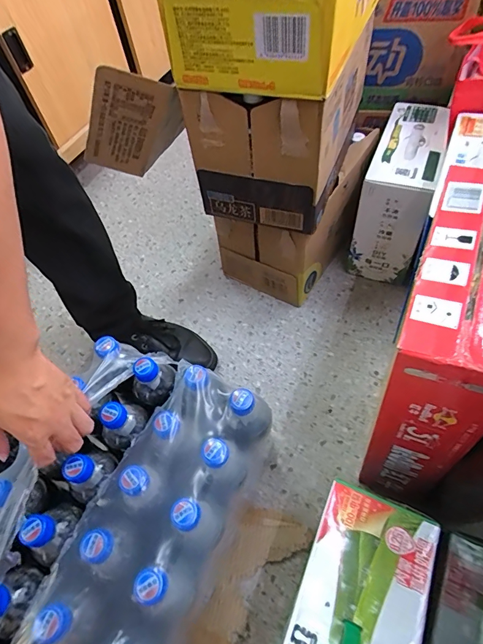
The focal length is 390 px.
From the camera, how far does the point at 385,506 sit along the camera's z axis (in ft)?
1.397

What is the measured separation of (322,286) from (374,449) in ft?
1.407

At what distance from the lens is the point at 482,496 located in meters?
0.476

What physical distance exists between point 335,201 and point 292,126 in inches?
10.68

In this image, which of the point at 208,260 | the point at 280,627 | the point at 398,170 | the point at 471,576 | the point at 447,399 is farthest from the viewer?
the point at 208,260

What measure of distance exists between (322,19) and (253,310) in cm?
52.7

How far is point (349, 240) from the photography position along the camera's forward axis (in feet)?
2.672

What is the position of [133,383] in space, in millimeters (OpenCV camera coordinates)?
(-151, 85, 538)

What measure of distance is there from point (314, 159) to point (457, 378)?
0.351 meters

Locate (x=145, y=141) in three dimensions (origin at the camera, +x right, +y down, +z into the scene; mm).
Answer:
(-151, -283, 608)

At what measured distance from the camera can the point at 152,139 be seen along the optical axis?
62.1 centimetres

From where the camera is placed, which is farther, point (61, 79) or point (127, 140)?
point (61, 79)

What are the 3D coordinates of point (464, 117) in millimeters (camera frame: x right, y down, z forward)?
(362, -332, 626)

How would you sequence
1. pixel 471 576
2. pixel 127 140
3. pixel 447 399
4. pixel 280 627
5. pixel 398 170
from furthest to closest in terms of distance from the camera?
pixel 398 170 → pixel 127 140 → pixel 280 627 → pixel 471 576 → pixel 447 399

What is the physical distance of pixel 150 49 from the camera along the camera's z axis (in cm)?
111.7

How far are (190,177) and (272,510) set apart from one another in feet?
2.915

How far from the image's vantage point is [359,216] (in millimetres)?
755

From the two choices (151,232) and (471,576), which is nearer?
(471,576)

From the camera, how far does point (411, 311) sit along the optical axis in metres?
0.338

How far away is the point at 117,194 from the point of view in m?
1.094

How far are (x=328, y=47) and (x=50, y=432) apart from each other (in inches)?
19.52

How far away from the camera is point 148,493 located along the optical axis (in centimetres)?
45.8

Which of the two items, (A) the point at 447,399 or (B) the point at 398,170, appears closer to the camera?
(A) the point at 447,399
